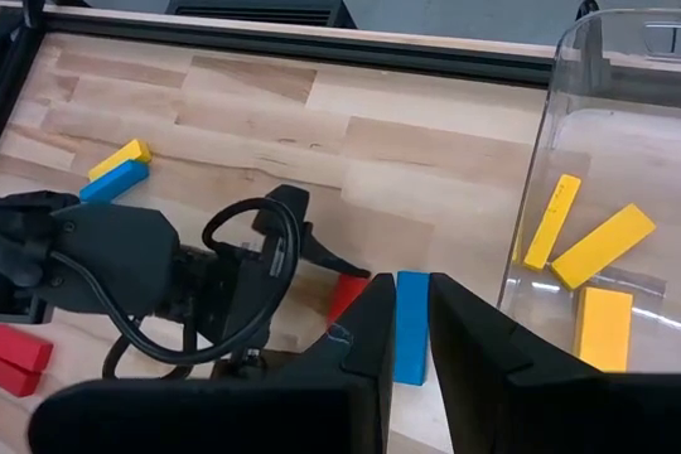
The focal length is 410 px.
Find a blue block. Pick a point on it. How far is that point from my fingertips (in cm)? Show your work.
Where the fingertips would meet: at (420, 293), depth ≈ 10.9 cm
Blue block: at (411, 279), depth ≈ 34.4 cm
Ahead = object depth - fingertip depth = 34.4 - 10.9 = 23.5 cm
Right of the fingertips ≈ 1.5 cm
Down from the fingertips ≈ 2.8 cm
Total distance = sqrt(ahead^2 + right^2 + down^2) = sqrt(23.5^2 + 1.5^2 + 2.8^2) = 23.7 cm
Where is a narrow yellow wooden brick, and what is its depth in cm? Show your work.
Position in the image: (568, 184)
Edge pixels: (531, 269), (572, 176)
Size in pixels = sqrt((572 - 531)^2 + (269 - 176)^2) = 102 px
Actual size ≈ 7.8 cm
Distance from the camera = focal length * actual size / size in pixels = 410 * 7.8 / 102 = 31.4 cm
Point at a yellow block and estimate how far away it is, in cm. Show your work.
Position in the image: (618, 233)
Edge pixels: (560, 277), (645, 214)
Size in pixels = sqrt((645 - 560)^2 + (277 - 214)^2) = 106 px
Actual size ≈ 7.8 cm
Distance from the camera = focal length * actual size / size in pixels = 410 * 7.8 / 106 = 30.2 cm
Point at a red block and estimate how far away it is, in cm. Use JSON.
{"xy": [19, 347], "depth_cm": 45.2}
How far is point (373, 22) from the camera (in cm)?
144.7
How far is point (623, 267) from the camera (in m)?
0.314
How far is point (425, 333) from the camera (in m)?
0.332
